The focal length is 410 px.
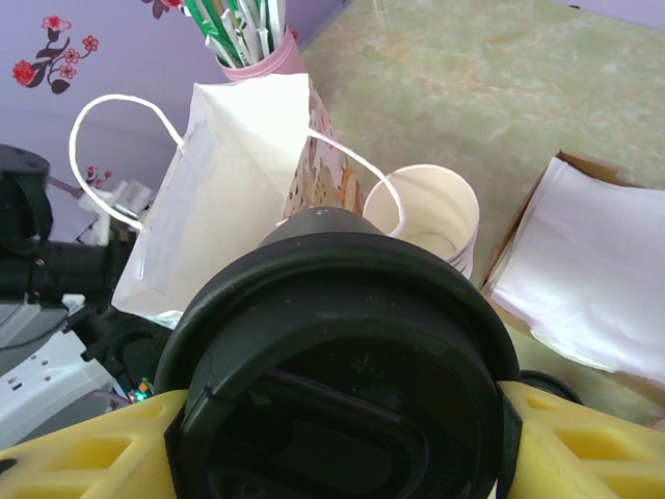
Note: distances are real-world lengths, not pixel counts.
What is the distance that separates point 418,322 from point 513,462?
0.04m

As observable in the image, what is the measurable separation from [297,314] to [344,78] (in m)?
0.68

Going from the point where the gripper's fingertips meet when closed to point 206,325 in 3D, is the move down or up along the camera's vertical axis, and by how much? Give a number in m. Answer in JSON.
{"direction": "up", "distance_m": 0.020}

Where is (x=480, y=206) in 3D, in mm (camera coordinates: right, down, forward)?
(189, -57, 526)

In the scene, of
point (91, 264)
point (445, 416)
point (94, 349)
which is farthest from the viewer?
point (94, 349)

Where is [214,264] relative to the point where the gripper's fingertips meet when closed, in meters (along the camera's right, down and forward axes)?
(-0.112, -0.023, 0.277)

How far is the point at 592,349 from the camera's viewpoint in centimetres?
39.1

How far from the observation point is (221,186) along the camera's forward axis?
1.221 ft

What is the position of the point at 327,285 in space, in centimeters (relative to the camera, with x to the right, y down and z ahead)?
(-0.2, 0.7, 8.1)

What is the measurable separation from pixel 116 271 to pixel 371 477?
34.3 centimetres

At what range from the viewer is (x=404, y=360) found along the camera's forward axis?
0.255 ft

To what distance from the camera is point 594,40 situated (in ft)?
1.90

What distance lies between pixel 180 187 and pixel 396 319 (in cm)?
29.7

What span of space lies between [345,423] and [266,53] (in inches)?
21.03

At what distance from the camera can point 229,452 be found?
79 millimetres

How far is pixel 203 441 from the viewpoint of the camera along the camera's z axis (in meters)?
0.07

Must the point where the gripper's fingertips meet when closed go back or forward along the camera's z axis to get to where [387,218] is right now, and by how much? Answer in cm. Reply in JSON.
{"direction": "forward", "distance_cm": 24.4}

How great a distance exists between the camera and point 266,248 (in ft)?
0.28

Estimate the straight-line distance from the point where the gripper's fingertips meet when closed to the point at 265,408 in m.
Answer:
0.02

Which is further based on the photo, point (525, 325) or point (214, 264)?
point (525, 325)

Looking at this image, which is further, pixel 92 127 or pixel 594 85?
pixel 92 127

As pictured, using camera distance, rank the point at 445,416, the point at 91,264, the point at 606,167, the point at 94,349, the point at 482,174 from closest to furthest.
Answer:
the point at 445,416 < the point at 91,264 < the point at 94,349 < the point at 606,167 < the point at 482,174

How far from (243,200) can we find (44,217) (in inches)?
6.53

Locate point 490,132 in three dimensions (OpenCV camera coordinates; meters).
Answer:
(0.218, -0.165, 0.565)

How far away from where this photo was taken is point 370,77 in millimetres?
671

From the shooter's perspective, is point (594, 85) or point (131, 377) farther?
point (594, 85)

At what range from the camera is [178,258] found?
331mm
